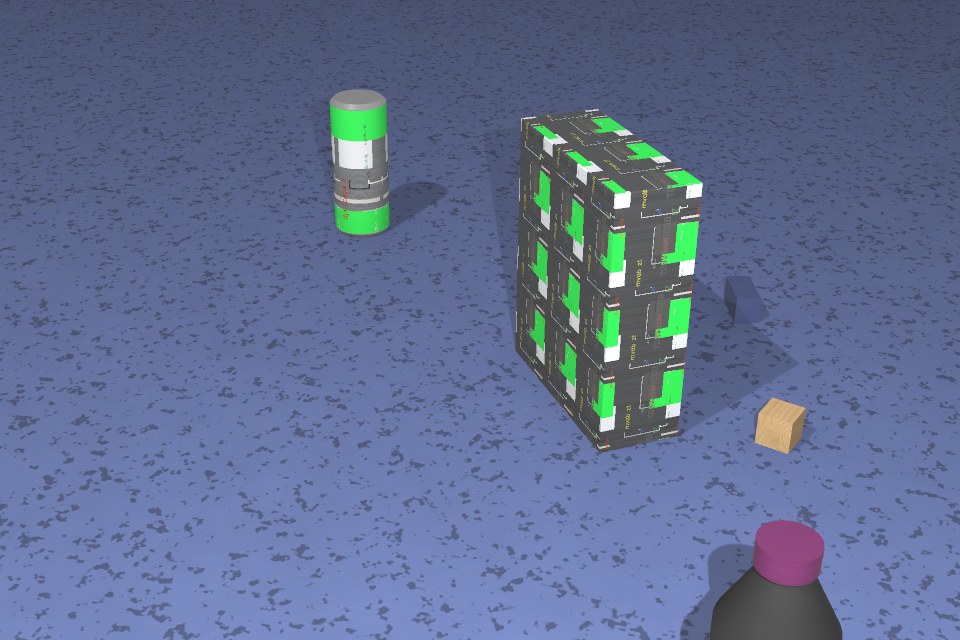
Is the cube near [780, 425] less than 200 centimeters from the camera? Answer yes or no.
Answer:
yes
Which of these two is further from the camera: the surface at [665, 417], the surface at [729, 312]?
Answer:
the surface at [729, 312]
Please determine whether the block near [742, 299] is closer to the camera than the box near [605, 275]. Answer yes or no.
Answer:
no
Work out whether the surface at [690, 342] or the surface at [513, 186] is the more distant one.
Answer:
the surface at [513, 186]
